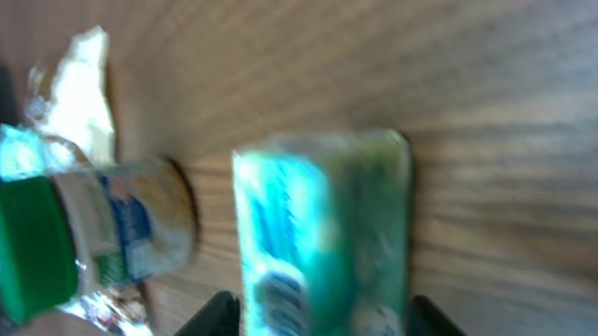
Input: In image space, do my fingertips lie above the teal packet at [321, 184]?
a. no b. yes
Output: a
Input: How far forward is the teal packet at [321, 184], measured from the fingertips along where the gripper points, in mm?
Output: 6 millimeters
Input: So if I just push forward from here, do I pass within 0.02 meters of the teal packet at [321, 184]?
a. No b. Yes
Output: a
